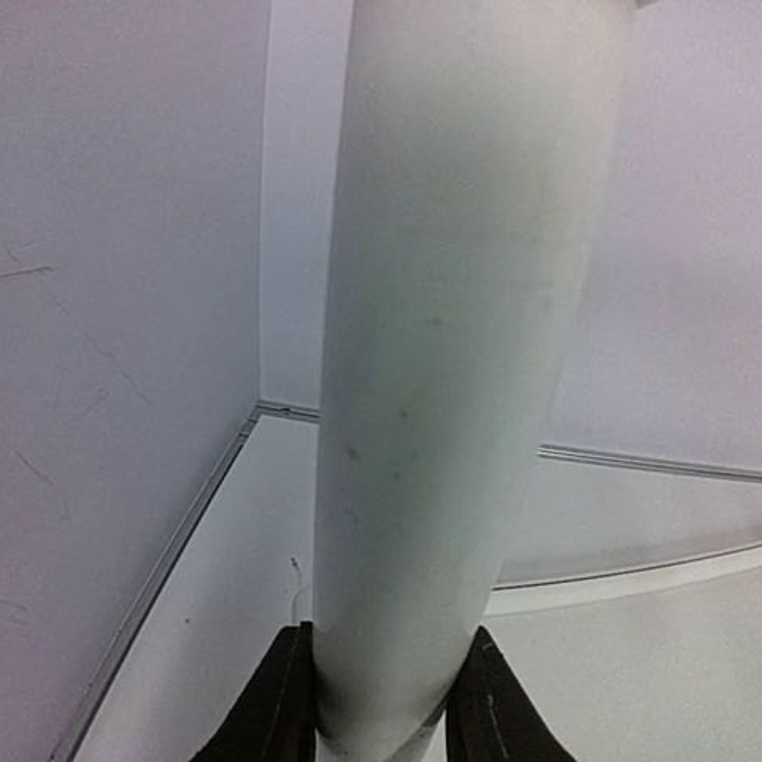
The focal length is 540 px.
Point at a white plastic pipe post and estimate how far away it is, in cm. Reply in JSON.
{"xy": [477, 119], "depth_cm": 4.1}
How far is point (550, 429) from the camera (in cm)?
60.8
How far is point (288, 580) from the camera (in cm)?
39.2
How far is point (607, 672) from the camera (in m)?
0.331
